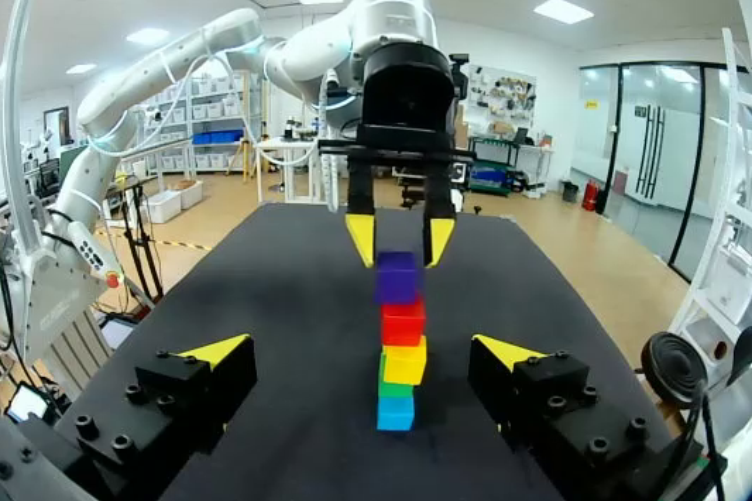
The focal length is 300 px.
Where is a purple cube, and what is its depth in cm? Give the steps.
Position in the image: (397, 267)
Edge pixels: (399, 253), (399, 304)
Apparent span = 304 − 253 = 51 px
Physical span ≈ 3.8 cm
Depth = focal length × physical span ÷ apparent span = 300 × 3.8 ÷ 51 = 22.4 cm
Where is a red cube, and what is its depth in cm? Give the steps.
Position in the image: (402, 323)
Edge pixels: (381, 321), (425, 321)
Apparent span = 425 − 381 = 44 px
Physical span ≈ 3.2 cm
Depth = focal length × physical span ÷ apparent span = 300 × 3.2 ÷ 44 = 21.8 cm
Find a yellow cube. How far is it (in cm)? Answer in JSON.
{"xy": [407, 361], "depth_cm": 20.8}
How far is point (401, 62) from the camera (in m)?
0.180
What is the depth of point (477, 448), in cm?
20.7
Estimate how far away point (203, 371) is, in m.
0.072
